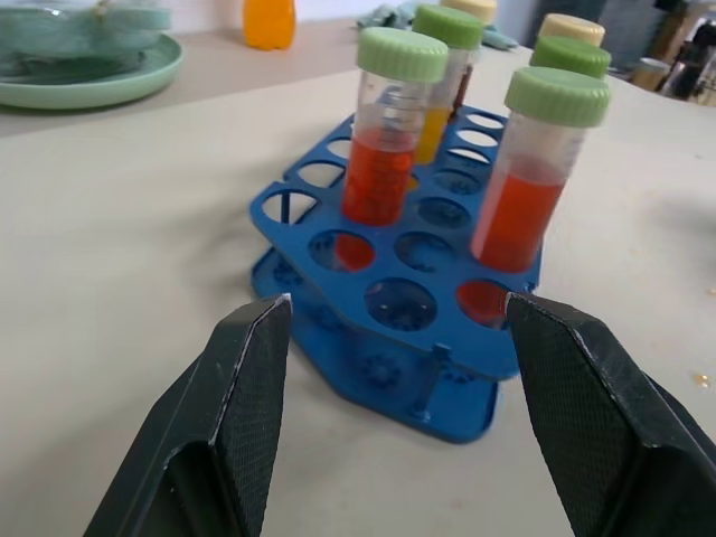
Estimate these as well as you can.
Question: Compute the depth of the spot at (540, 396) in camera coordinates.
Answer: 9 cm

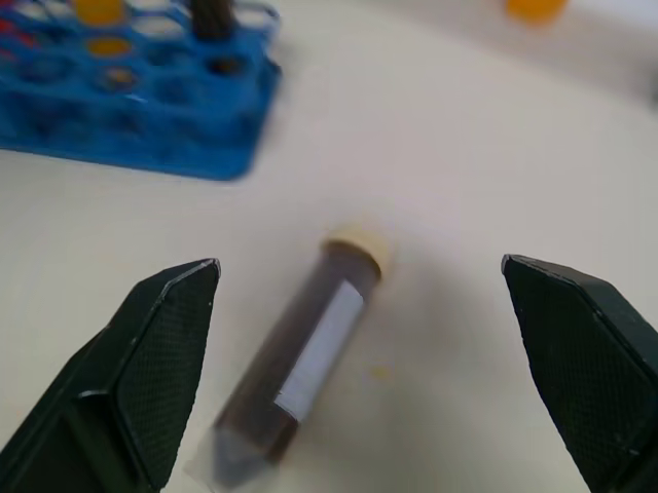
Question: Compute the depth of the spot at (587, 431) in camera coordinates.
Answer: 7 cm

